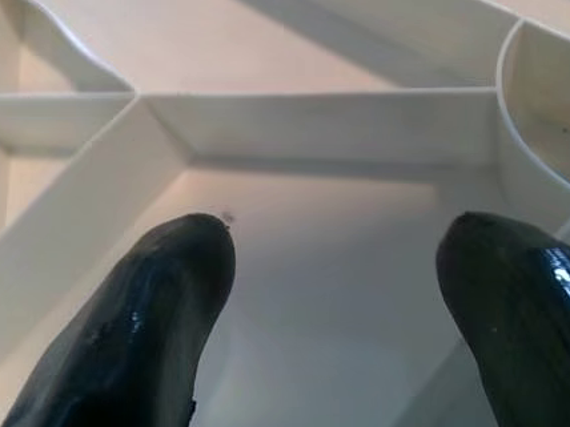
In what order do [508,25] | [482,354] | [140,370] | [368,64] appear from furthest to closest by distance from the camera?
1. [368,64]
2. [508,25]
3. [482,354]
4. [140,370]

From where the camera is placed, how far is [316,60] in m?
0.154

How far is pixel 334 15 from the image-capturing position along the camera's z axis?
156mm

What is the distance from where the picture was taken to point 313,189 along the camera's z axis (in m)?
0.133

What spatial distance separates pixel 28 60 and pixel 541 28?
15.3 centimetres

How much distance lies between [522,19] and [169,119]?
0.282 ft

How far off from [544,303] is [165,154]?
4.10 inches

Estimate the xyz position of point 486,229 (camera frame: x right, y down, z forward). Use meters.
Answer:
(0.032, 0.003, 0.085)

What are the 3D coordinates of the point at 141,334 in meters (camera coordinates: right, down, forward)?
(-0.016, 0.014, 0.062)

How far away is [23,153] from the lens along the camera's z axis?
0.169 m

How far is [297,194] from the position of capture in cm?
13.2

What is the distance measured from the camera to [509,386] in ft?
0.242

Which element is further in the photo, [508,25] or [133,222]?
[133,222]

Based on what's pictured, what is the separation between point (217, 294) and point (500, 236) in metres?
0.047

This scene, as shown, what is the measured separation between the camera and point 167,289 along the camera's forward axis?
0.071 meters

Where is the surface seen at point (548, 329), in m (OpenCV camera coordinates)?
(0.032, 0.014, 0.065)

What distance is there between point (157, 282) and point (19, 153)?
124 millimetres

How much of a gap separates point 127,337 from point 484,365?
0.053m

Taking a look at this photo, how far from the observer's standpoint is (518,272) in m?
0.072

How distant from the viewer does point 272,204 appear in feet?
0.435

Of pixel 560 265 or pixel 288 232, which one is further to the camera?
pixel 288 232

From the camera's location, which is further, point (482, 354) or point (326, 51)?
point (326, 51)

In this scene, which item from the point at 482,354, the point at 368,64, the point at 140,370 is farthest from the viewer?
the point at 368,64
